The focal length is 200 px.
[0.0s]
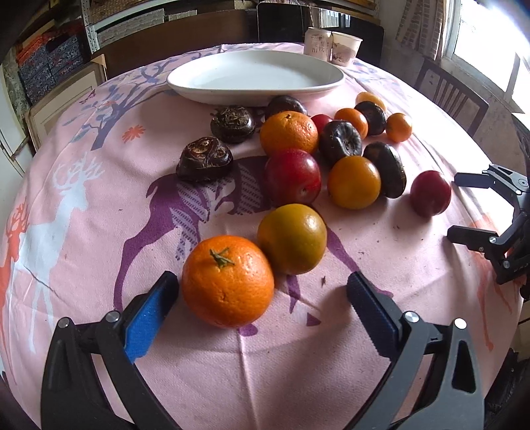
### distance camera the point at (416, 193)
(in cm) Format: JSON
{"estimate_cm": 13.2}

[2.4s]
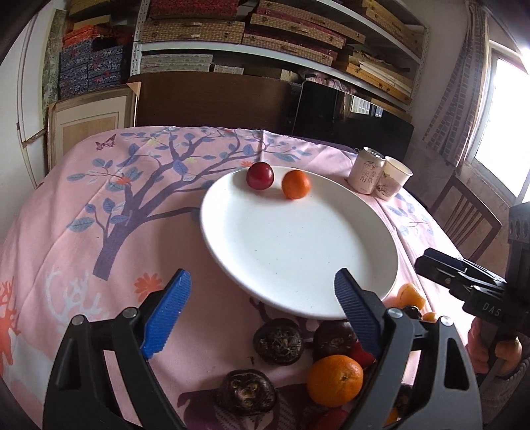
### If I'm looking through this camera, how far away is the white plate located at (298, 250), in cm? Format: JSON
{"estimate_cm": 23.7}

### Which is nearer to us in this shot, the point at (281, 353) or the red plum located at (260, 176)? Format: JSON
{"estimate": "point at (281, 353)"}

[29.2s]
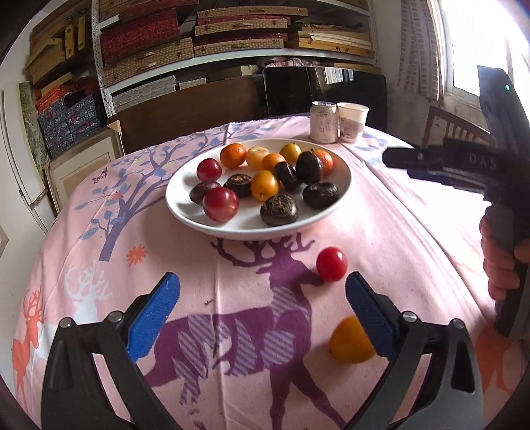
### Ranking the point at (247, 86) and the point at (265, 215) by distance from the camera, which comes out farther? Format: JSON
{"estimate": "point at (247, 86)"}

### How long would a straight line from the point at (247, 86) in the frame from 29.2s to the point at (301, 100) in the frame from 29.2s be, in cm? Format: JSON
{"estimate_cm": 32.6}

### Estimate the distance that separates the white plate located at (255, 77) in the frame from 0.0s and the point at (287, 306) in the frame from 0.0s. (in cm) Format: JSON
{"estimate_cm": 31.2}

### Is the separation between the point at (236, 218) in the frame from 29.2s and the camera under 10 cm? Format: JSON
{"estimate": false}

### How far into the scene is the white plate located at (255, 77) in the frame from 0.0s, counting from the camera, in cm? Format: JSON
{"estimate_cm": 26.4}

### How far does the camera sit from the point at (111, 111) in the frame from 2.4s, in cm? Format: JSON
{"estimate_cm": 73.5}

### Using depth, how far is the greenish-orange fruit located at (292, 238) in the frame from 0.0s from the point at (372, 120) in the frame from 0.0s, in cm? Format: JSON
{"estimate_cm": 18.1}

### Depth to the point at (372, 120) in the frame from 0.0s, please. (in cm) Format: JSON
{"estimate_cm": 18.2}

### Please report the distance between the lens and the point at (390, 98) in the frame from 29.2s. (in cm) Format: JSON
{"estimate_cm": 115.8}

